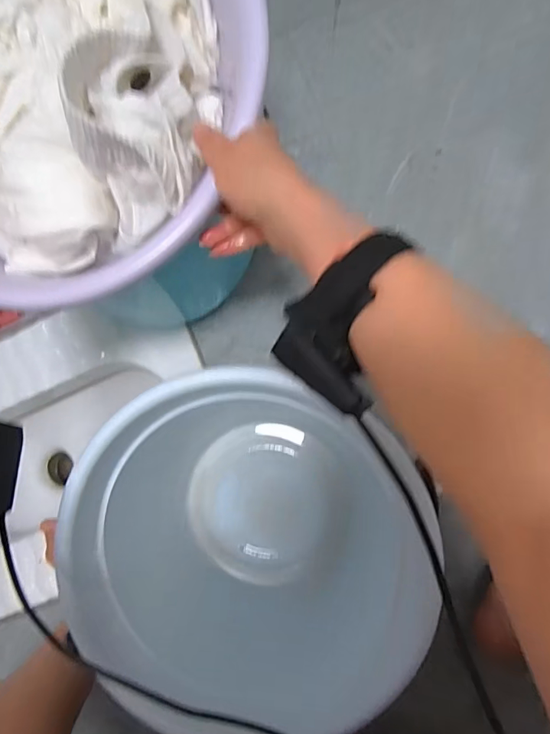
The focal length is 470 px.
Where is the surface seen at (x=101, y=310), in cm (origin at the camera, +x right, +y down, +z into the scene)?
(-25.7, -7.6, 67.8)

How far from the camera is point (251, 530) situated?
2.075 feet

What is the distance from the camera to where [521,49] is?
71.5 centimetres

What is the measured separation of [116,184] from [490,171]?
1.702 feet

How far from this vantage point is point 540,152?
0.68 m

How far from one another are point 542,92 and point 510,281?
263 millimetres

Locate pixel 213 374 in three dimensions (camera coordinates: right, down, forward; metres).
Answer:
(-0.055, 0.010, 0.397)

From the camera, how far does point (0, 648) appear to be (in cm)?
66.1

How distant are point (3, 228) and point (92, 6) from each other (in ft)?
0.63

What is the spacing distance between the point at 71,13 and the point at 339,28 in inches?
17.53

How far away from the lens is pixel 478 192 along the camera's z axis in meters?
0.67

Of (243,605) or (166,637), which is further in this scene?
(243,605)

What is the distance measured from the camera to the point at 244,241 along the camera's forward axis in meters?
0.39

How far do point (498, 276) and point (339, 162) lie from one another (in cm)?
26.7

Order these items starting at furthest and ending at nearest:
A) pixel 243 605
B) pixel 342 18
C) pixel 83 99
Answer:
pixel 342 18 > pixel 243 605 > pixel 83 99

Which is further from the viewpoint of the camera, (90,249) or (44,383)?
(44,383)

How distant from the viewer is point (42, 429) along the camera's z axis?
2.564 feet

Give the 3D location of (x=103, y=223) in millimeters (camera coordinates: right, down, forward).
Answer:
(-142, -112, 387)

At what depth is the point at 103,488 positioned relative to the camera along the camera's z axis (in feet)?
1.38

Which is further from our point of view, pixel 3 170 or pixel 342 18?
pixel 342 18

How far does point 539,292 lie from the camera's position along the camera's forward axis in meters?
0.64

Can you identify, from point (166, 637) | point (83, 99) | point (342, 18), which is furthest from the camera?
point (342, 18)

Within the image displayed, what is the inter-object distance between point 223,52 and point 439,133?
0.38 m
